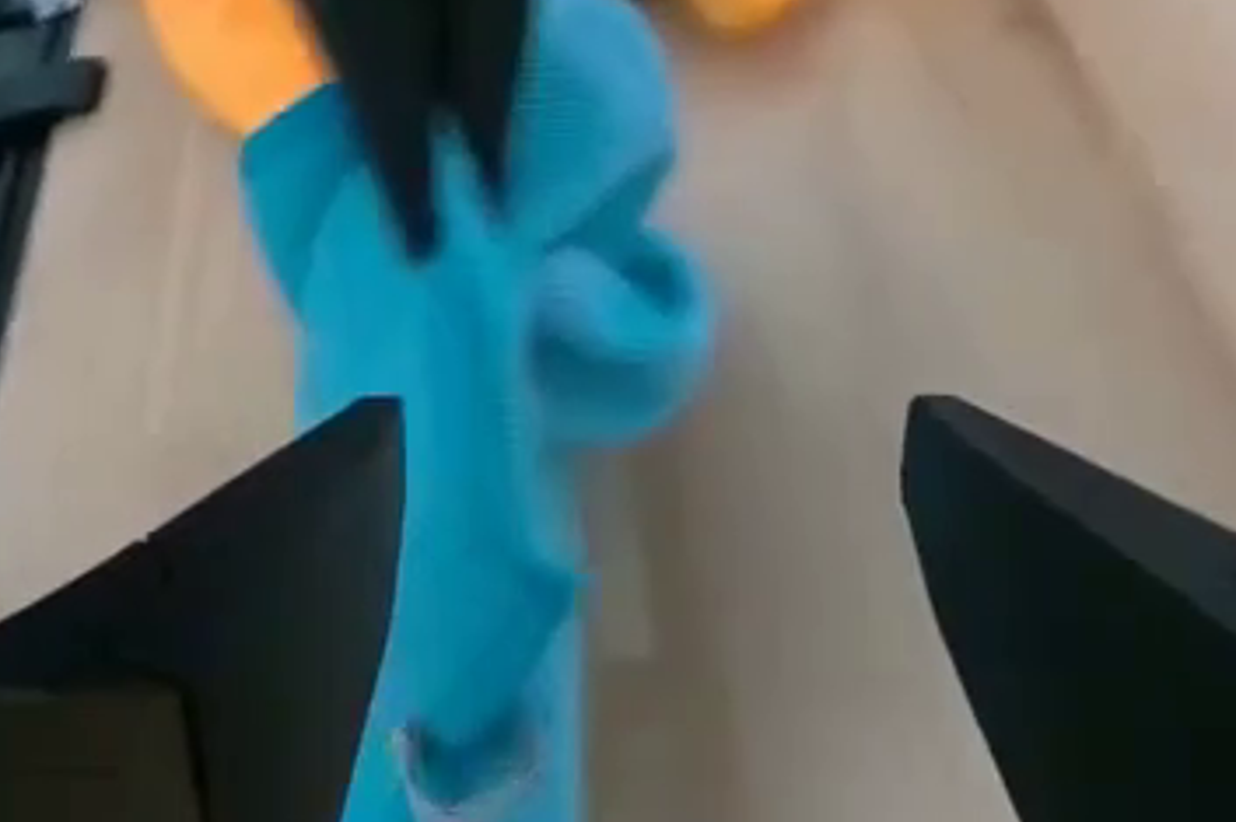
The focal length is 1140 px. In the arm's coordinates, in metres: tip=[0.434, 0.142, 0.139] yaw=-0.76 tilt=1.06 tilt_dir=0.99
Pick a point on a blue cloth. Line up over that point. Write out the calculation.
Blue cloth: pixel (470, 309)
Where the gripper would land: (856, 794)
Offset right in the picture ≈ -0.036 m
Offset up in the picture ≈ 0.043 m
Picture right, in the arm's axes = (cos(yaw), sin(yaw)) = (cos(-0.76), sin(-0.76)) = (0.725, -0.689)
Picture up, in the arm's axes = (-sin(yaw), cos(yaw)) = (0.689, 0.725)
Move = offset right · picture right + offset up · picture up = -0.036 · (0.725, -0.689) + 0.043 · (0.689, 0.725) = (0.004, 0.056) m
Target = tip + move = (0.434, 0.142) + (0.004, 0.056) = (0.438, 0.198) m
Length of the move = √(0.004² + 0.056²) = 0.056 m
Lined up before the move (within 0.02 m)? 0.056 ≥ 0.02, so no
